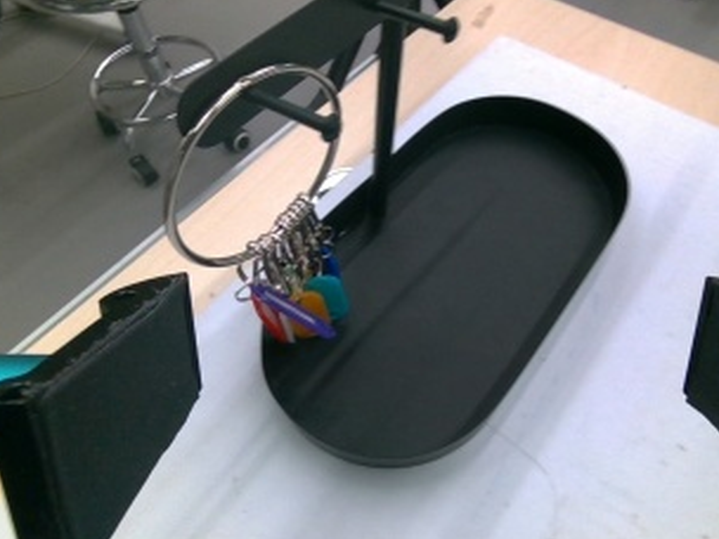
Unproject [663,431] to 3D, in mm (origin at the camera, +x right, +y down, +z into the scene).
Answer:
(174, 93, 283)

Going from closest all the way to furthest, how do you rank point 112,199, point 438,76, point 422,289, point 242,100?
point 242,100, point 422,289, point 438,76, point 112,199

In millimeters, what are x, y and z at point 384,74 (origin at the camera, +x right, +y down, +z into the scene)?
(13, -101, 264)

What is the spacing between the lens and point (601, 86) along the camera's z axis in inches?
17.20

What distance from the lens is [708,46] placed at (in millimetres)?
1388

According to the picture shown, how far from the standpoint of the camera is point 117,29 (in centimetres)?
152.5

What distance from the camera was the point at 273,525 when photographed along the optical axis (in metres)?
0.272

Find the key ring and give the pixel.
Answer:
[251,164]

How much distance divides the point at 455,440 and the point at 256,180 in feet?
0.851

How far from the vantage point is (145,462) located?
76 millimetres

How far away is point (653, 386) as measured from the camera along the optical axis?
297 mm

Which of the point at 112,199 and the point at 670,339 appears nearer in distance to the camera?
the point at 670,339

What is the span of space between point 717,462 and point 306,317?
24.1 centimetres

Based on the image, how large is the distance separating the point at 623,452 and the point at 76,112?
5.071 ft

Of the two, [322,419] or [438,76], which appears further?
[438,76]

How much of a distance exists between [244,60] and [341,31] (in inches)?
1.84

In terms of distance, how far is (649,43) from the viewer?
0.495 metres

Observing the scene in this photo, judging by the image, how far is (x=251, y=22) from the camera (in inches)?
63.17
